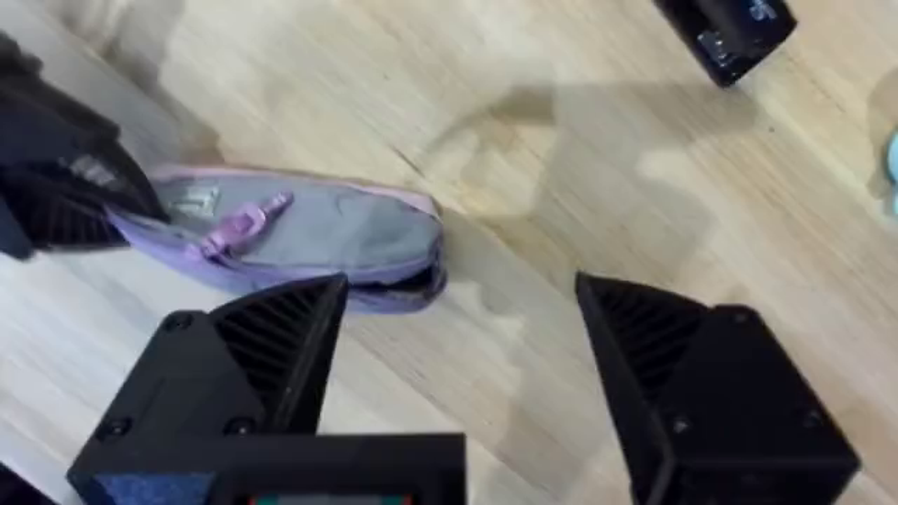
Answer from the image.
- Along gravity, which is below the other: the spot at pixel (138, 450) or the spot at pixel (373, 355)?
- the spot at pixel (373, 355)
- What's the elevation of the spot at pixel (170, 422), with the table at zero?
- 29.2 cm
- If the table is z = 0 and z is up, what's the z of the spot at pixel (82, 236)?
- 9.7 cm
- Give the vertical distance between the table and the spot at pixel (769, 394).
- 27.9 cm
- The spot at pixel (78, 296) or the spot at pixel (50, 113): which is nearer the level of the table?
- the spot at pixel (78, 296)
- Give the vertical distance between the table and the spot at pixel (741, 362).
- 27.0 cm
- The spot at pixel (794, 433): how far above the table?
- 28.7 cm
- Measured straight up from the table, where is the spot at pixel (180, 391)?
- 28.5 cm
